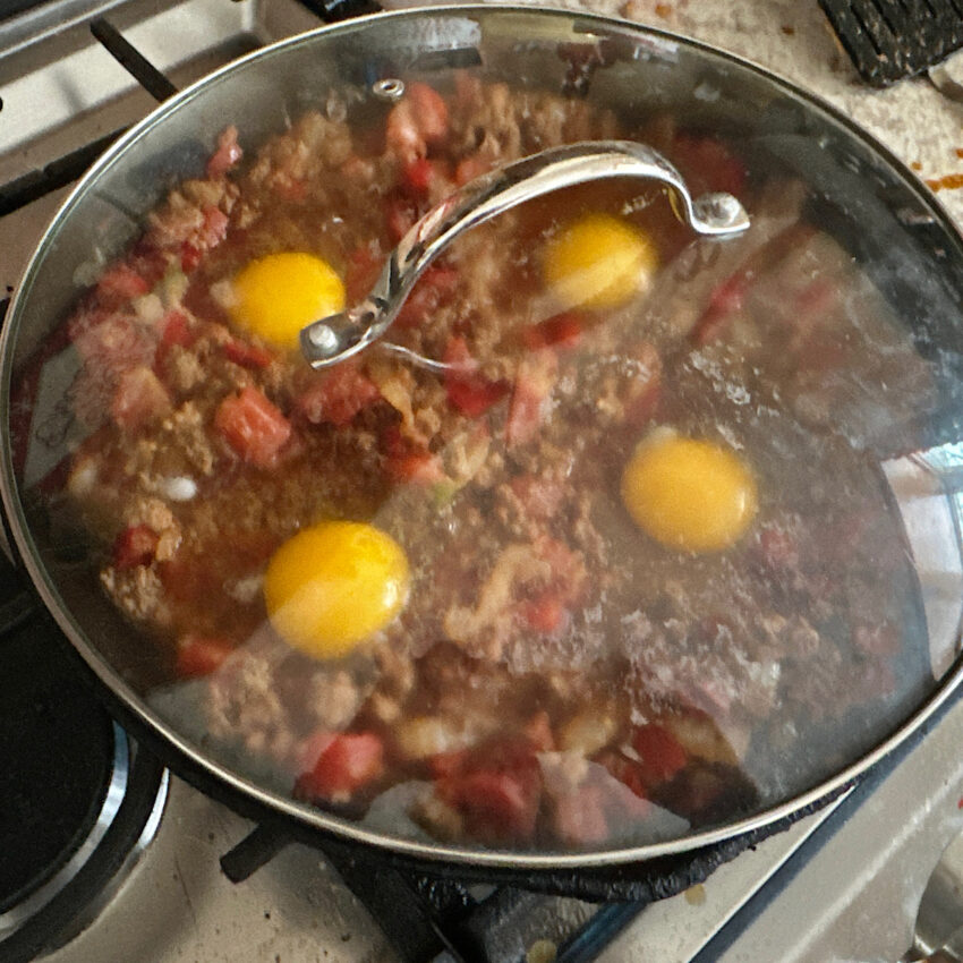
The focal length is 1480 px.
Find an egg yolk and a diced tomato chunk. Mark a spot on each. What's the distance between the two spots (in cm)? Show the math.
Egg yolk: at (334, 586), depth: about 40.0 cm
Diced tomato chunk: at (496, 802), depth: about 39.0 cm
Gap across the image: about 7.1 cm
Depth gap = 40.0 - 39.0 = 1.0 cm
Total distance = sqrt(gap across the image^2 + depth gap^2) = sqrt(7.1^2 + 1.0^2) = 7.2 cm
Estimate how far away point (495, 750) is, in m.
0.394
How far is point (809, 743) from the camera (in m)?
0.398
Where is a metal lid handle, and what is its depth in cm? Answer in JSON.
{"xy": [491, 205], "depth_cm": 39.6}
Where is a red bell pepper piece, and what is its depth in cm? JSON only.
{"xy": [201, 655], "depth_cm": 40.0}
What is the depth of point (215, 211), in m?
0.459
